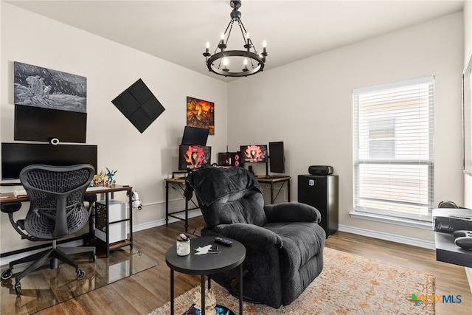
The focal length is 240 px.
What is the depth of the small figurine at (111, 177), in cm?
315.8
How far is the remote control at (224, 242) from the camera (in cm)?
167.6
